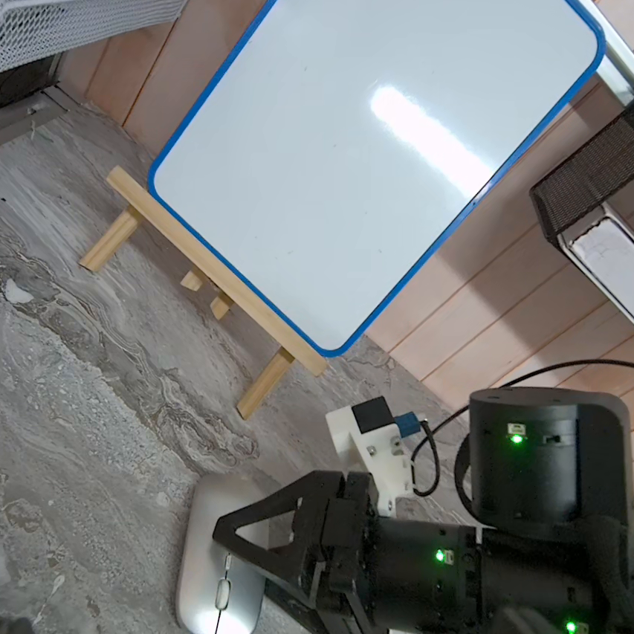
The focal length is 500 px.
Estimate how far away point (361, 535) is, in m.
0.239
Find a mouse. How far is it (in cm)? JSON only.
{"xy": [219, 583], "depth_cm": 30.9}
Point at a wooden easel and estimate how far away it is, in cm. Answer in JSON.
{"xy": [145, 212], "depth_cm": 38.3}
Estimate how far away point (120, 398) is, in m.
0.370
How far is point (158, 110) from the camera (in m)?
0.587
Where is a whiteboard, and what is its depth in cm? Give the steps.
Pixel: (418, 47)
Edge pixels: (267, 3), (482, 195)
Span in the image = sqrt((482 - 267)^2 + (195 - 3)^2) = 288 px
Real span ≈ 20.6 cm
Distance from the camera = focal length * real span / span in the image = 500 * 20.6 / 288 = 35.8 cm
